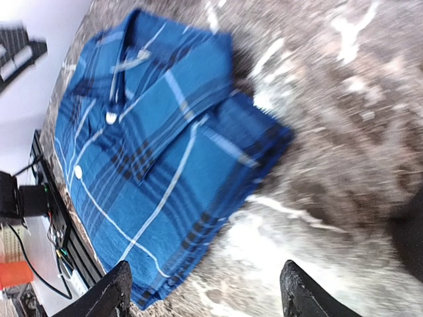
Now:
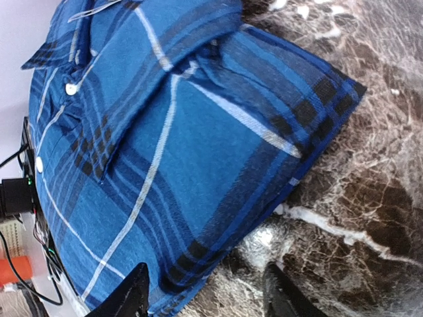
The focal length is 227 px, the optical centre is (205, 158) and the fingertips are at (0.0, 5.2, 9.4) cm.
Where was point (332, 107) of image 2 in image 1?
[276, 141]
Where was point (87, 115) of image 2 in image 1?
[129, 139]
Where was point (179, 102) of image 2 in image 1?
[197, 137]
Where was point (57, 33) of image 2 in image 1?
[93, 71]
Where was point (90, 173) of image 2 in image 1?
[129, 177]
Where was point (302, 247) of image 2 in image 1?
[267, 221]
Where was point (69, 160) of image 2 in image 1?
[110, 169]
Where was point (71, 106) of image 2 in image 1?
[110, 130]
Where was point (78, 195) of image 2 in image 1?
[118, 193]
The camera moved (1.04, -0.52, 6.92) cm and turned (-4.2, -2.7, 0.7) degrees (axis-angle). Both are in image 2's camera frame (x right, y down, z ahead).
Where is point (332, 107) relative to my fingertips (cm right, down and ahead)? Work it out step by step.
Same point in image 1: (276, 141)
Lens distortion: too large to triangulate
Depth by eye ≈ 5.8 cm
Right of the camera ≈ 3.7 cm
Down from the camera ≈ -1.5 cm
From the fingertips = (right, down, depth) - fingertips = (3.7, -1.5, 5.8) - (0.0, 5.2, 9.4) = (3.7, -6.7, -3.6) cm
Between the fingers? no
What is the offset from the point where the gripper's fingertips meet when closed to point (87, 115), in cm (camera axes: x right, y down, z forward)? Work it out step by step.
Same point in image 1: (129, 139)
Lens distortion: too large to triangulate
Depth by eye ≈ 11.3 cm
Right of the camera ≈ -6.6 cm
Down from the camera ≈ -2.4 cm
From the fingertips = (right, down, depth) - fingertips = (-6.6, -2.4, 11.3) - (0.0, 5.2, 9.4) = (-6.6, -7.6, 1.9) cm
Between the fingers? no
